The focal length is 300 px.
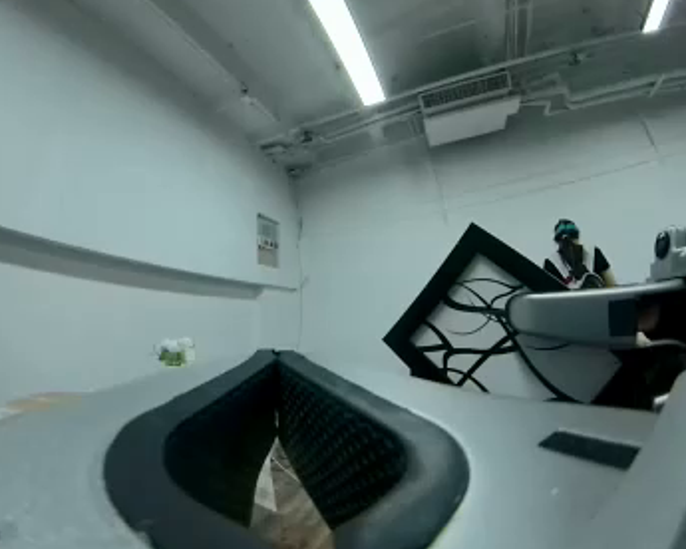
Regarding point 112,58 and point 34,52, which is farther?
point 112,58

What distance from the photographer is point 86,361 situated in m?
1.380

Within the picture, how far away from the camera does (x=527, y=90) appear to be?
2.508 metres

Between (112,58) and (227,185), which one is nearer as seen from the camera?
(112,58)

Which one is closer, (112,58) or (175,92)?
(112,58)

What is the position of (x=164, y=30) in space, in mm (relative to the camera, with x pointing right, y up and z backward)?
(-1225, 1717, -1416)

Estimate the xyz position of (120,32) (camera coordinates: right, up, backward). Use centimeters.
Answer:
(-154.7, 169.4, -129.3)

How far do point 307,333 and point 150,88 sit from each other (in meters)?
3.038

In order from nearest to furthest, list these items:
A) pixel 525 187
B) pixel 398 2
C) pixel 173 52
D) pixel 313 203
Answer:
pixel 173 52 < pixel 398 2 < pixel 525 187 < pixel 313 203

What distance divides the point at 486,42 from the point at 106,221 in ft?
11.692

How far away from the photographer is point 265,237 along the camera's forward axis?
3.084 metres

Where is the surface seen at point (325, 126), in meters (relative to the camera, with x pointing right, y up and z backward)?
(-0.154, 1.664, -3.118)

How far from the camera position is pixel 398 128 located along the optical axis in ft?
11.339

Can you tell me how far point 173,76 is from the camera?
73.13 inches

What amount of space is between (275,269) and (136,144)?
6.389 feet

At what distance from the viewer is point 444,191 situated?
3317 millimetres

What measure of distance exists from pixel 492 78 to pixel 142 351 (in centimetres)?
360.7

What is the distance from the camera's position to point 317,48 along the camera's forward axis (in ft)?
6.939

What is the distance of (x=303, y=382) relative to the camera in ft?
0.315

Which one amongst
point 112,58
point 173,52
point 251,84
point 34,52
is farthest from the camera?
point 251,84

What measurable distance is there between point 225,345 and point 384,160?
2.743 m

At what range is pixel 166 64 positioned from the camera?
1714 mm

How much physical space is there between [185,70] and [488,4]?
2.697 m
